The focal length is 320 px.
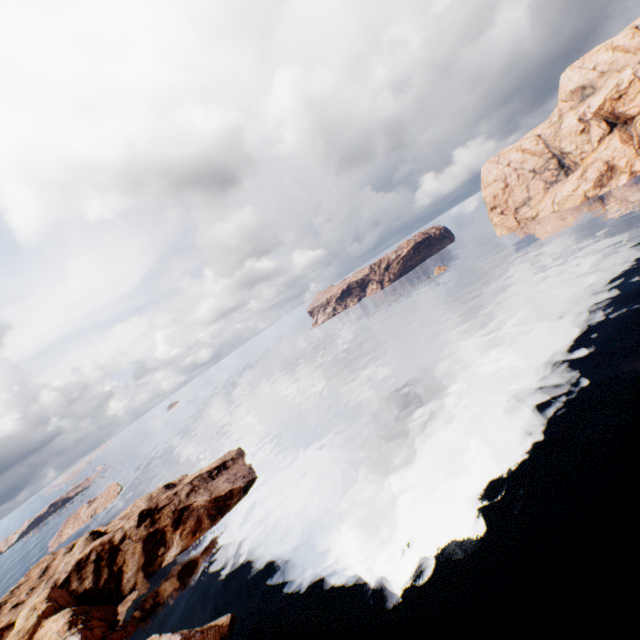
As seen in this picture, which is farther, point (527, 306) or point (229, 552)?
point (527, 306)

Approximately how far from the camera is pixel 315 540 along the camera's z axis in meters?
41.8

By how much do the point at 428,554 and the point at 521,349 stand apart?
35.4 metres

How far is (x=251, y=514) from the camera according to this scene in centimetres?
5619

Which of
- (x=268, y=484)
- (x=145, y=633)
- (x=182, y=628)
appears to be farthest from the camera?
(x=268, y=484)

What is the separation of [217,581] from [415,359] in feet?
175

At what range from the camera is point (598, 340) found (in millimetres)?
43562

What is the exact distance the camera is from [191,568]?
52.6m

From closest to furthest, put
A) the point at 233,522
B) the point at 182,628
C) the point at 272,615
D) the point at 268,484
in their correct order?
the point at 272,615
the point at 182,628
the point at 233,522
the point at 268,484

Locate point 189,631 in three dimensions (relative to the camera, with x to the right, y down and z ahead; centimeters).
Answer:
(-1269, 3030, 3112)

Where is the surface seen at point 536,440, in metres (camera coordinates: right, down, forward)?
(23.98, 13.34, 35.44)

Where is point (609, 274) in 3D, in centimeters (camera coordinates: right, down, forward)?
(5100, -802, 5638)

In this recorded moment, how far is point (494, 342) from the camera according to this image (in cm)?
5903

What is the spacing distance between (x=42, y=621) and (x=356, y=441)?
54819mm

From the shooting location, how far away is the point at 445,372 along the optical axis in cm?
5994

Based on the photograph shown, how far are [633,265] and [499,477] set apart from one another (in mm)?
47477

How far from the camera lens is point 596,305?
50719mm

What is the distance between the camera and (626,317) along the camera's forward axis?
44.3 m

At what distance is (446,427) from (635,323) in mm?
28142

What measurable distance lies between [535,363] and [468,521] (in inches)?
1042

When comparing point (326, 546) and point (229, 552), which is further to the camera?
point (229, 552)

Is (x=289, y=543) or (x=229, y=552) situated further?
(x=229, y=552)

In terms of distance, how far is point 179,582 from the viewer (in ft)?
168
